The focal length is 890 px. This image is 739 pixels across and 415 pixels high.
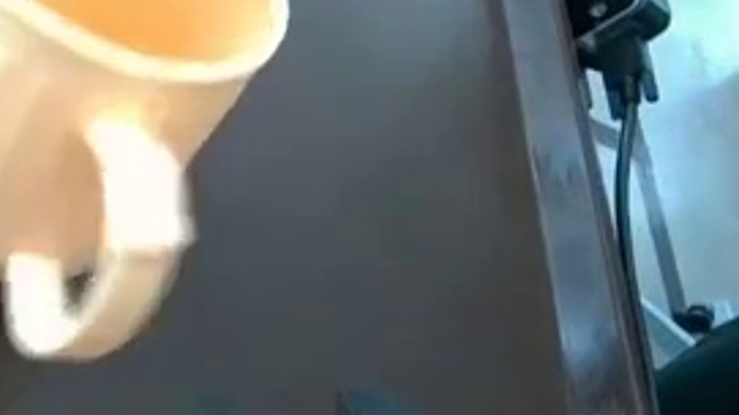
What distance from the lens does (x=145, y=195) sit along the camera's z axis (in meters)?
0.16

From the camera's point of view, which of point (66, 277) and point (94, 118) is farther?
point (66, 277)

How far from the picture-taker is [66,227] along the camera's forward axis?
0.644 feet

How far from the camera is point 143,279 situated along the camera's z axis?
162 mm

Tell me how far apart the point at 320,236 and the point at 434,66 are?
0.13 meters

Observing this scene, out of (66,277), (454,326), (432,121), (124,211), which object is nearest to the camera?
(124,211)

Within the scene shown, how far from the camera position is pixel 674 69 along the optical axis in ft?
9.35

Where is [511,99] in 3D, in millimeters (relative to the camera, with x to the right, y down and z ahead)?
(65, -51, 446)

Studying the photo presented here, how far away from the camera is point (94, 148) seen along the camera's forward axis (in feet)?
0.58

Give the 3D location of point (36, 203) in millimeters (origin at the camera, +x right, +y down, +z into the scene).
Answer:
(-75, -1, 190)

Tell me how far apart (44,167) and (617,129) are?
1.132ft

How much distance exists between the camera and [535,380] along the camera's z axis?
363 mm

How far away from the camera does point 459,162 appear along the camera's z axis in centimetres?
39.7

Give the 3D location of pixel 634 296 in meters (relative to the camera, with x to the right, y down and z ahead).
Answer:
(0.115, 0.040, 0.417)

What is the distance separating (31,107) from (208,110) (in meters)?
0.04

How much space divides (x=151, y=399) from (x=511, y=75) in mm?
272

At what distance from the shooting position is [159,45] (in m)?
0.23

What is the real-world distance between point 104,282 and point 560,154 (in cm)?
30.4

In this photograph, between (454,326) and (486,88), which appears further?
(486,88)

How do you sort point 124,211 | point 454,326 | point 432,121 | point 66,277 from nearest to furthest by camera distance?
point 124,211 < point 66,277 < point 454,326 < point 432,121

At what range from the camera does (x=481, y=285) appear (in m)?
0.37

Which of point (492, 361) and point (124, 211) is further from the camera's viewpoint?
point (492, 361)

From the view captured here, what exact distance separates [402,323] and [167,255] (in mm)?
179
